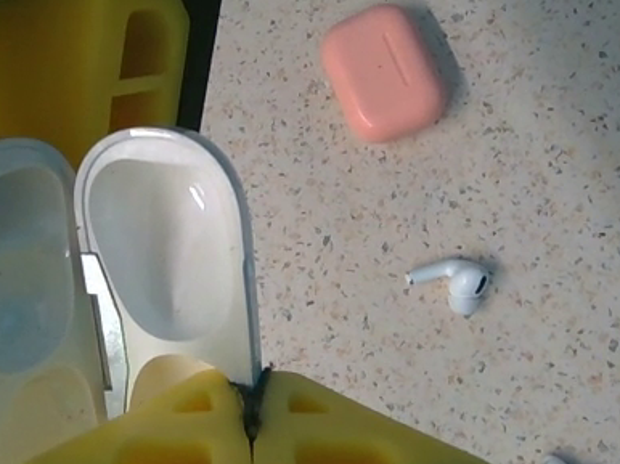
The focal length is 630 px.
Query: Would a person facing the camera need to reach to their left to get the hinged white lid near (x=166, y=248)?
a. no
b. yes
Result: a
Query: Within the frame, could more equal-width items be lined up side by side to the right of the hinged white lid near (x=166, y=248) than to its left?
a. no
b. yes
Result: b
